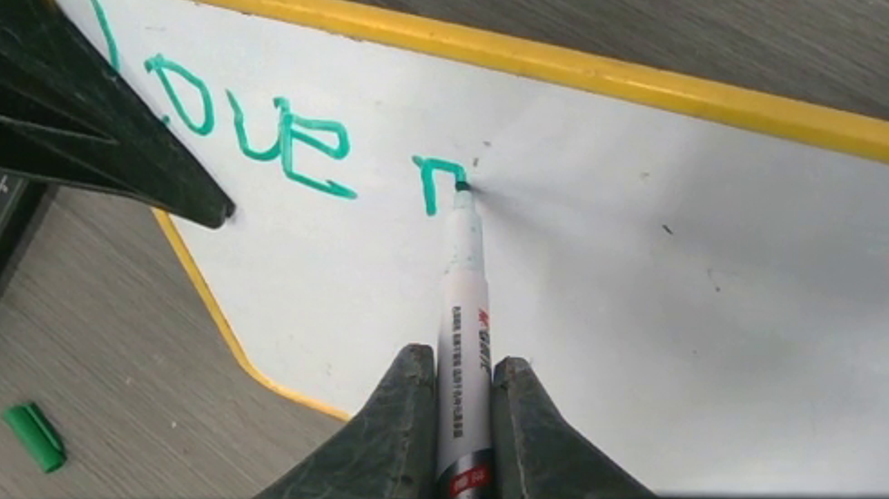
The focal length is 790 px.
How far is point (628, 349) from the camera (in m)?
0.21
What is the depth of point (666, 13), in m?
0.32
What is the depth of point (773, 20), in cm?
30.6
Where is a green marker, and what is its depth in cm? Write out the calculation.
Pixel: (31, 427)
Opposite edges: (16, 407), (59, 465)
Span in pixels = sqrt((59 - 16)^2 + (465 - 407)^2) = 72 px
Actual span: about 3.9 cm
Distance = focal length * actual span / span in pixels = 790 * 3.9 / 72 = 42.8 cm
